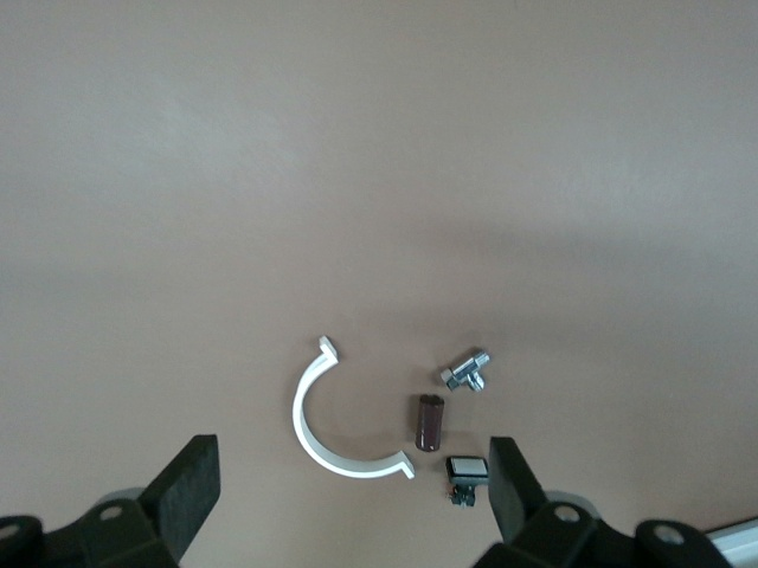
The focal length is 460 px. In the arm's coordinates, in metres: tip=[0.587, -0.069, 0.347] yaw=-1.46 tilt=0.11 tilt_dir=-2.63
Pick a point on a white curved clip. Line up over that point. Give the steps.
White curved clip: at (351, 468)
Where the gripper would land: (359, 284)
Error right in the image ≈ -0.017 m
Error up in the image ≈ -0.223 m
Image right, in the arm's axes = (cos(yaw), sin(yaw)) = (cos(-1.46), sin(-1.46)) = (0.111, -0.994)
Image up, in the arm's axes = (-sin(yaw), cos(yaw)) = (0.994, 0.111)
Move = error right * image right + error up * image up = -0.017 * (0.111, -0.994) + (-0.223) * (0.994, 0.111) = (-0.224, -0.008) m
New position = tip + move = (0.587, -0.069) + (-0.224, -0.008) = (0.363, -0.077) m
Distance to move = sqrt((-0.224)^2 + (-0.008)^2) = 0.224 m
Lined up to begin with (within 0.02 m)? 0.224 >= 0.02, so no
